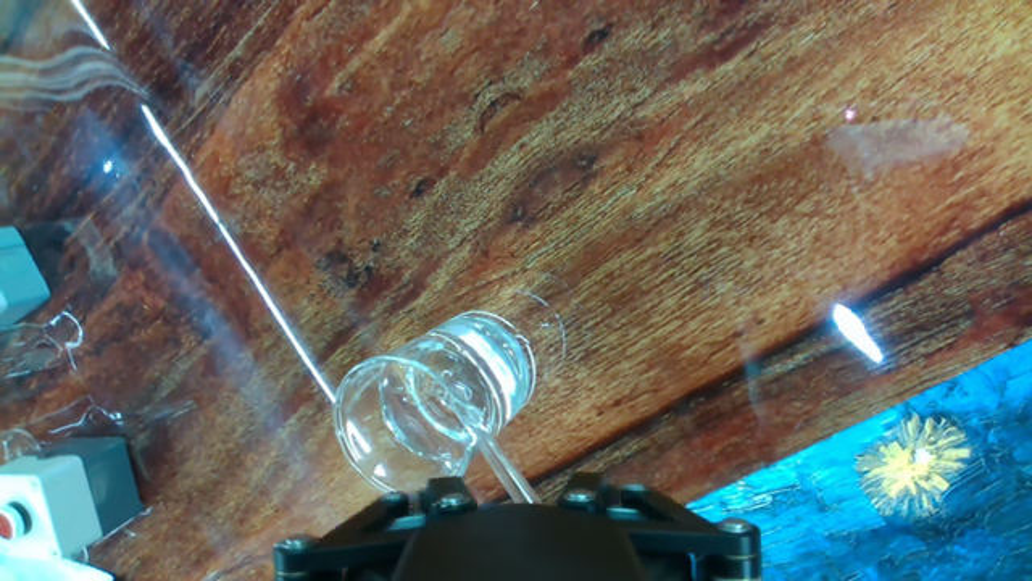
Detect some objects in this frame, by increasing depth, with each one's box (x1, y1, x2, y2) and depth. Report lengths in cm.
- blue painting: [689, 342, 1032, 581]; 41.8 cm
- white and gray box: [0, 437, 144, 558]; 59.7 cm
- light gray box: [0, 226, 50, 328]; 62.9 cm

